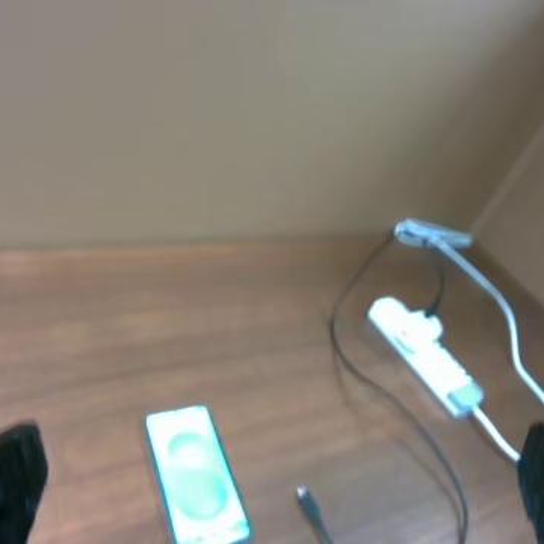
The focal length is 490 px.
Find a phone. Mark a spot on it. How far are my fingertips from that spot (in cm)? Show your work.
Where the fingertips would meet: at (281, 446), depth ≈ 9.5 cm
Phone: at (200, 490), depth ≈ 46.7 cm
Ahead = object depth − fingertip depth = 46.7 − 9.5 = 37.2 cm
Right of the fingertips ≈ -8.2 cm
Down from the fingertips ≈ 17.4 cm
Straight-line distance = √(ahead² + right² + down²) = √(37.2² + (-8.2)² + 17.4²) = 41.9 cm
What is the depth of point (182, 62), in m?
0.570
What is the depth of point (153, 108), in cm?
59.4
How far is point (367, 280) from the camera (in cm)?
84.4
